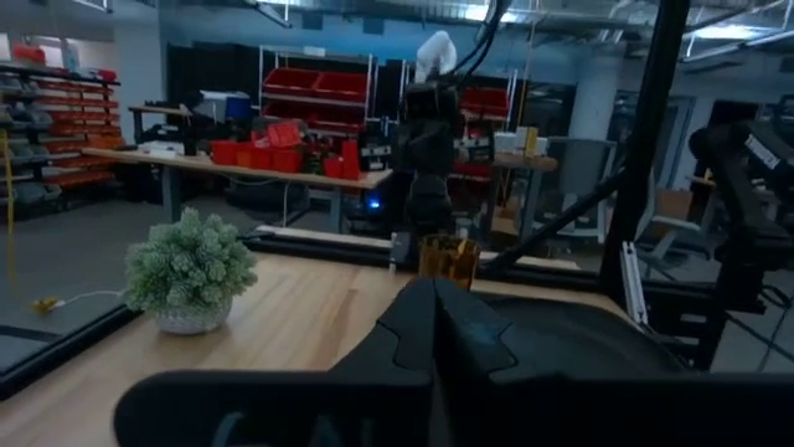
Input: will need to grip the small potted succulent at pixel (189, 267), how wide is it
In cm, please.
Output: About 12.0 centimeters
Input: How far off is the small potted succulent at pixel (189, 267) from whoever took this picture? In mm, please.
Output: About 439 millimeters
